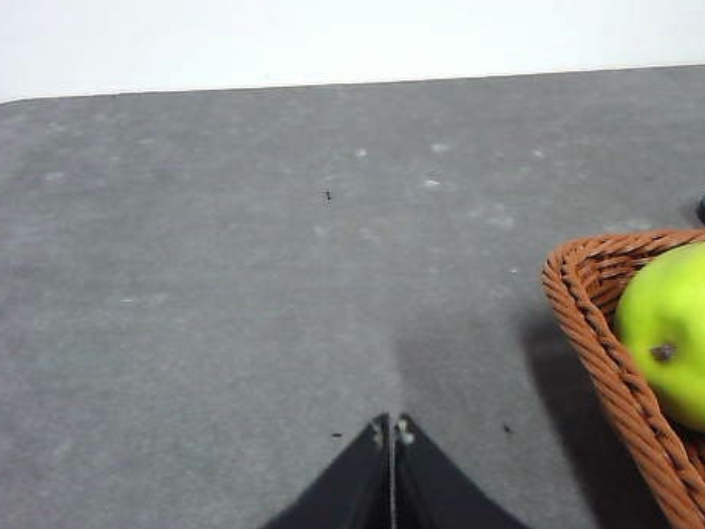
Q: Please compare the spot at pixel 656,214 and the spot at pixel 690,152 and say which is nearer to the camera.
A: I'd say the spot at pixel 656,214.
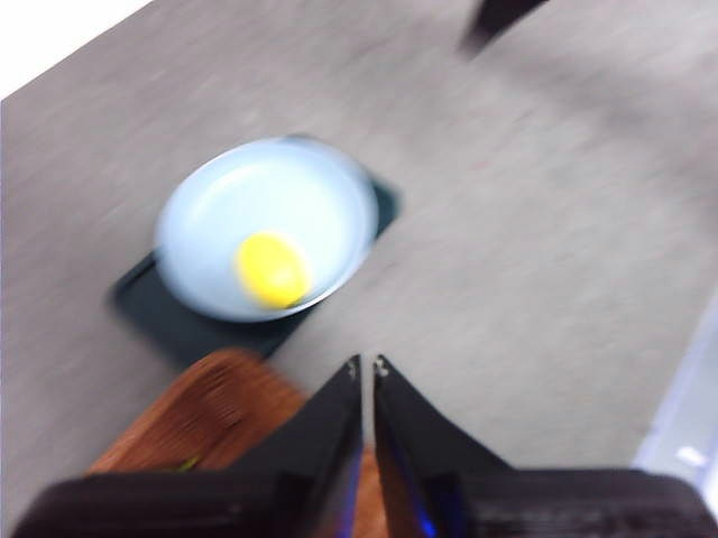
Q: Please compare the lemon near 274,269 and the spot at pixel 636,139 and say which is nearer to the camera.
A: I'd say the lemon near 274,269.
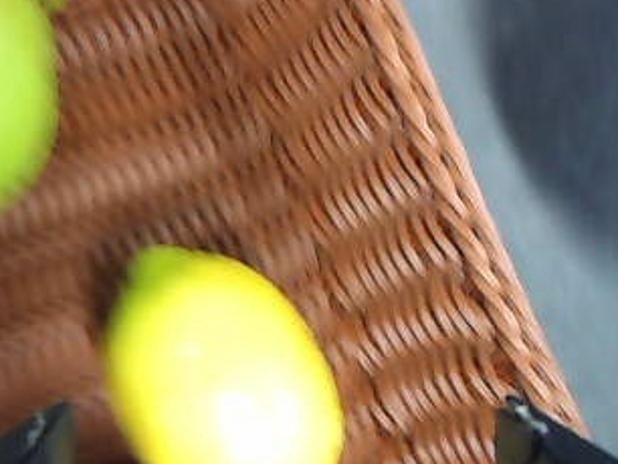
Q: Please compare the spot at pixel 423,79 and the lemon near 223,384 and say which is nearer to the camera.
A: I'd say the lemon near 223,384.
